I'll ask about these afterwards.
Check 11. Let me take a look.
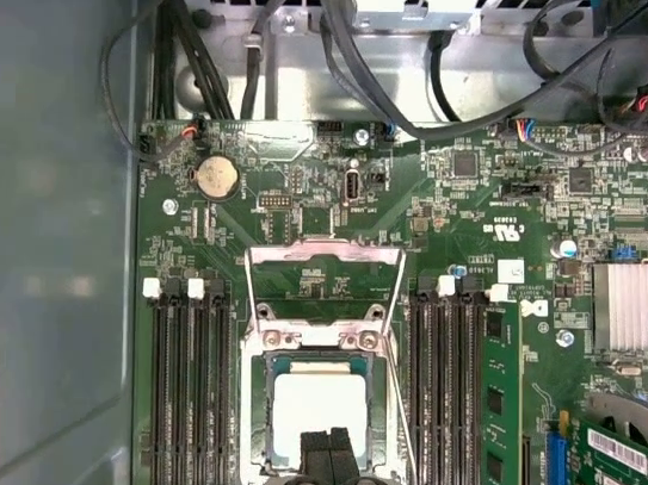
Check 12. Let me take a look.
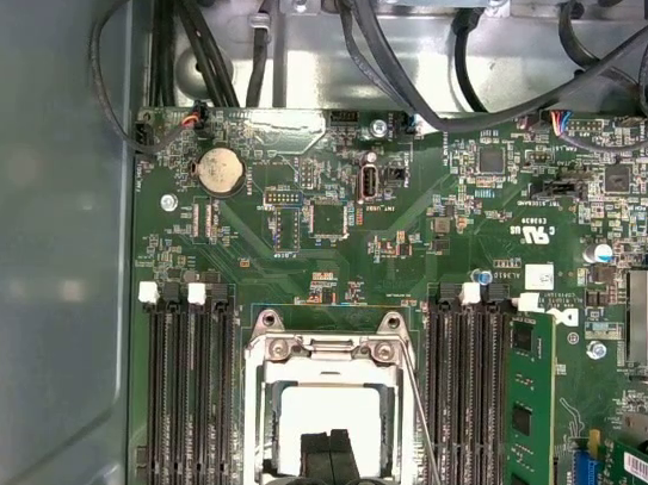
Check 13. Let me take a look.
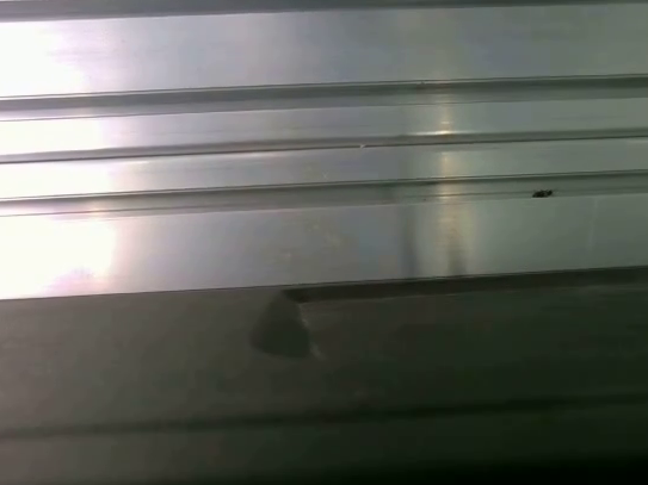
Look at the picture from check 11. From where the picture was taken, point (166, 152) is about 22 cm away.
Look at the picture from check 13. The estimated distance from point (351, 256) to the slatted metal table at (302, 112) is 6 cm.
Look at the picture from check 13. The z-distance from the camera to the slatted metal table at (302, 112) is 19 cm.
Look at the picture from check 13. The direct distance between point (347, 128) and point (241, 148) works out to 4 cm.
